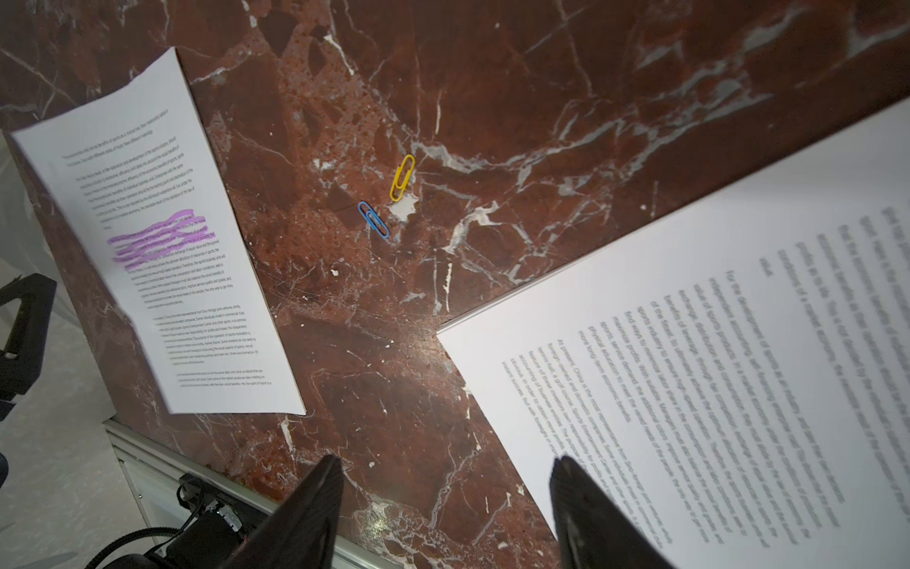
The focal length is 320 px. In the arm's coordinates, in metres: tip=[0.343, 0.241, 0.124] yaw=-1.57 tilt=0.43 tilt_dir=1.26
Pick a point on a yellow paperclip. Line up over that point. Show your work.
Yellow paperclip: pixel (396, 186)
Spot straight below the gripper: (522, 316)
Offset right in the image ≈ -0.085 m
Offset up in the image ≈ 0.068 m
Image right, in the arm's axes = (cos(yaw), sin(yaw)) = (cos(-1.57), sin(-1.57)) = (0.001, -1.000)
Image up, in the arm's axes = (-sin(yaw), cos(yaw)) = (1.000, 0.001)
Move = offset right · image right + offset up · image up = -0.085 · (0.001, -1.000) + 0.068 · (1.000, 0.001) = (0.068, 0.085) m
Target = tip + move = (0.343, 0.241) + (0.068, 0.085) = (0.411, 0.326) m
Distance to move = √(0.068² + 0.085²) = 0.109 m
Lined up before moving (within 0.02 m)? 0.109 ≥ 0.02, so no
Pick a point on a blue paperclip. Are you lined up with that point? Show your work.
Blue paperclip: pixel (371, 216)
Spot straight below the gripper: (522, 316)
Offset right in the image ≈ -0.105 m
Offset up in the image ≈ 0.049 m
Image right, in the arm's axes = (cos(yaw), sin(yaw)) = (cos(-1.57), sin(-1.57)) = (0.001, -1.000)
Image up, in the arm's axes = (-sin(yaw), cos(yaw)) = (1.000, 0.001)
Move = offset right · image right + offset up · image up = -0.105 · (0.001, -1.000) + 0.049 · (1.000, 0.001) = (0.049, 0.105) m
Target = tip + move = (0.343, 0.241) + (0.049, 0.105) = (0.392, 0.346) m
Distance to move = √(0.049² + 0.105²) = 0.116 m
Lined up (within 0.02 m)? 0.116 ≥ 0.02, so no
